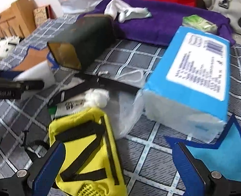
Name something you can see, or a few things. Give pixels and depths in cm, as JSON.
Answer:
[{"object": "yellow pouch", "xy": [89, 156], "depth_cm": 14.3}, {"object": "blue tissue pack", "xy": [193, 73], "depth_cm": 14.3}]

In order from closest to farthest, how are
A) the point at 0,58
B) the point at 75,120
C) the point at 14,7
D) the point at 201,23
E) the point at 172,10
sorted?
the point at 75,120 → the point at 201,23 → the point at 172,10 → the point at 14,7 → the point at 0,58

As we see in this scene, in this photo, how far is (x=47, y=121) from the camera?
200 millimetres

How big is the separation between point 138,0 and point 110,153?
1.490 feet

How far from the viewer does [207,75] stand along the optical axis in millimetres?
140

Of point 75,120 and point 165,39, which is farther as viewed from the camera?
point 165,39

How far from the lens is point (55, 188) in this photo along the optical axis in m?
0.139

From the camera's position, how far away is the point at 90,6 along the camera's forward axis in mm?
432

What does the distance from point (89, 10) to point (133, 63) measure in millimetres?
344

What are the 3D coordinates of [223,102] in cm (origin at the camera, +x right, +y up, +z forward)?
(10.0, -0.3, 11.9)

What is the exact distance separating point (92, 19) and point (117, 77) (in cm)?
13.9

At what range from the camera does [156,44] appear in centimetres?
28.5

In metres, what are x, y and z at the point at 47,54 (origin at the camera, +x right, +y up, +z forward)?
(-0.181, 0.109, 0.326)

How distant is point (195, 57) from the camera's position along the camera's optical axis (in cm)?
15.8

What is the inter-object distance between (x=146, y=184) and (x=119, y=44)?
10.17 inches

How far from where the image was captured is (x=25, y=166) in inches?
6.21

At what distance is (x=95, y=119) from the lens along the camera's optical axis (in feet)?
0.526

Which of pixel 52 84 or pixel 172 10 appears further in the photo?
pixel 172 10
